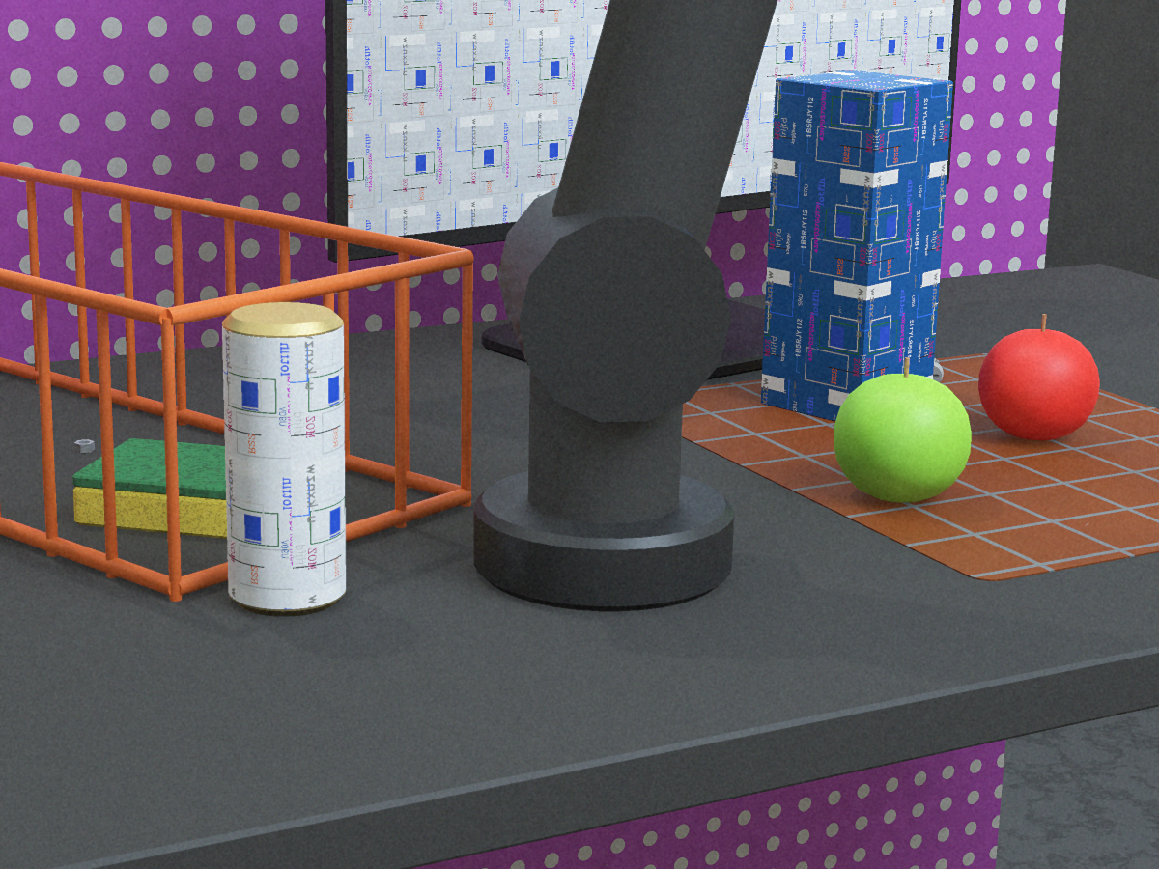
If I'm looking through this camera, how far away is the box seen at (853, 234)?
126.6 cm

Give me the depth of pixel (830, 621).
97.6 cm

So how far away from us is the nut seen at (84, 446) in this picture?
120.6 cm

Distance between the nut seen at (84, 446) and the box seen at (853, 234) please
45.8 cm

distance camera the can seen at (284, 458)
94.3 cm

